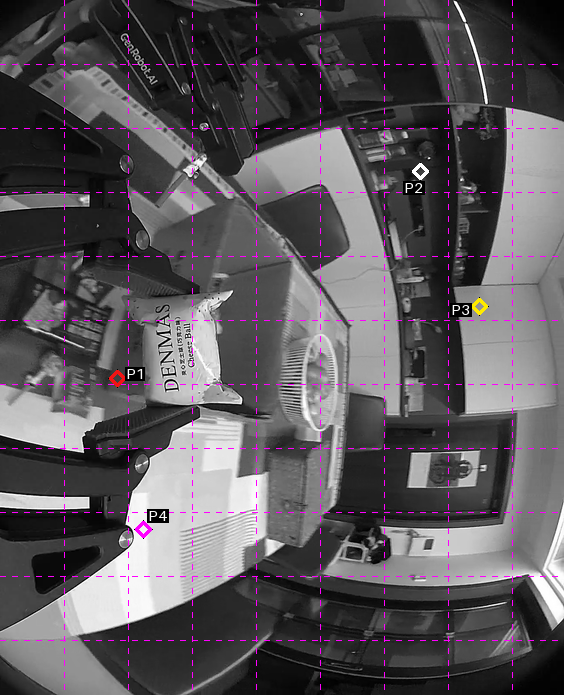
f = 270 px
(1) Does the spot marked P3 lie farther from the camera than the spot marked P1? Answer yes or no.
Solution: Yes.
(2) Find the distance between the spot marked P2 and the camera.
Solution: 113.1 cm.
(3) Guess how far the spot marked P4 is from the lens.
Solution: 28.7 cm.
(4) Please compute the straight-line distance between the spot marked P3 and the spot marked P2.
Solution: 113.6 cm.
